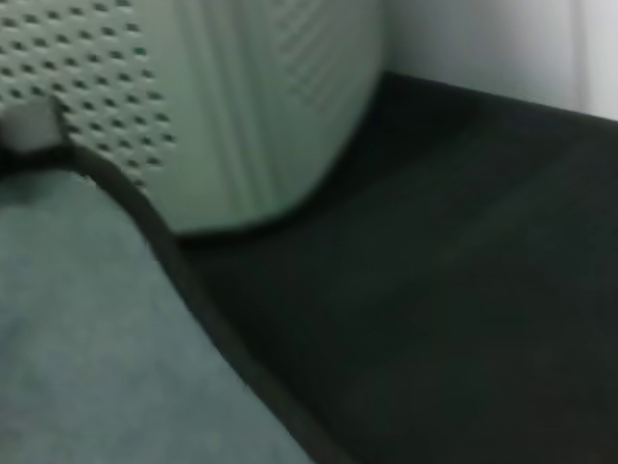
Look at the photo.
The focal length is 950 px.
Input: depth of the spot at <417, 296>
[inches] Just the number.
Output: 13.9
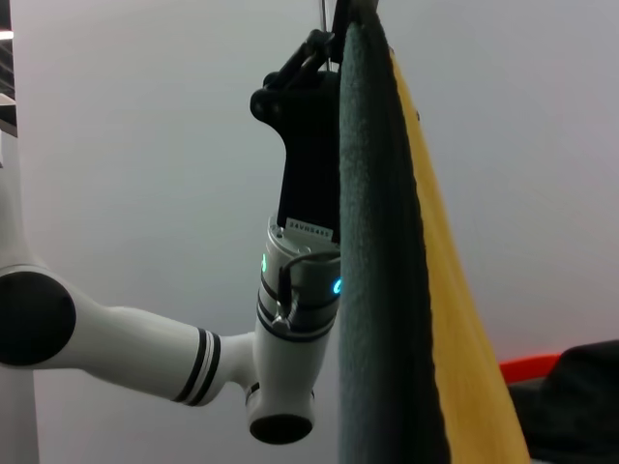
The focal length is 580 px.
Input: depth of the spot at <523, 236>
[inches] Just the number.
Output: 26.7
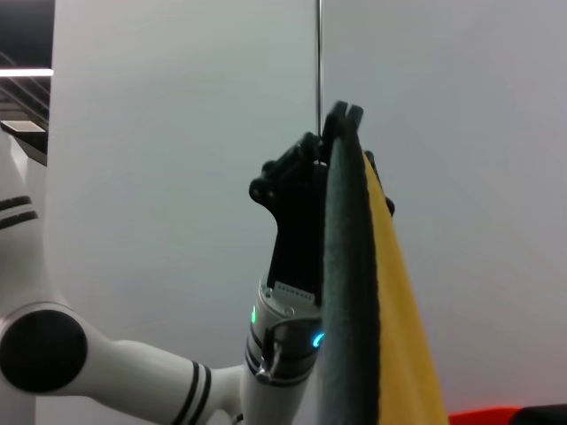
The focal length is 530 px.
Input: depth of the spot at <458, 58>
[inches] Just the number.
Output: 28.7
